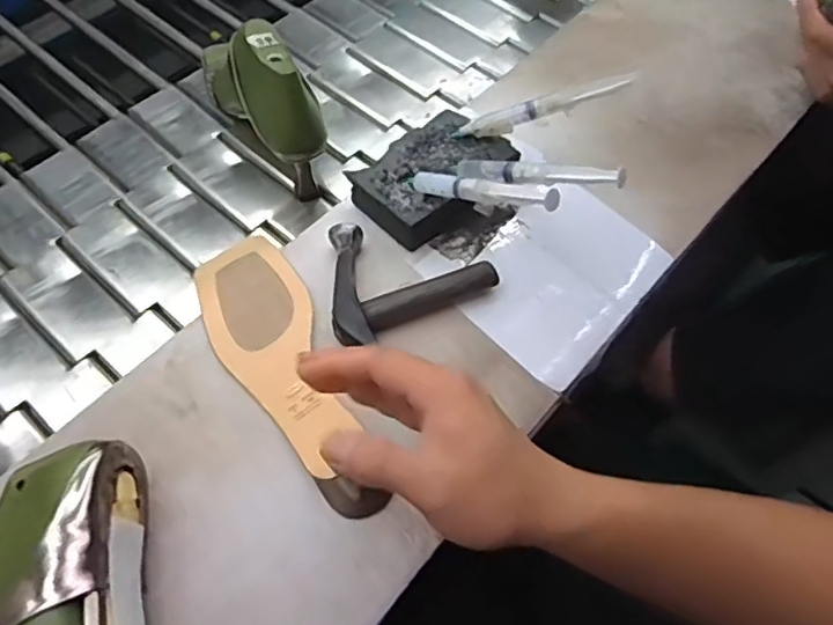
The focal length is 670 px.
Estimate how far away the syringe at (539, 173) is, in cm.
51.5
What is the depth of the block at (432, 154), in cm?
58.1
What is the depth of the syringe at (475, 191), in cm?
50.4
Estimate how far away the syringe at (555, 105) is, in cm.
56.4
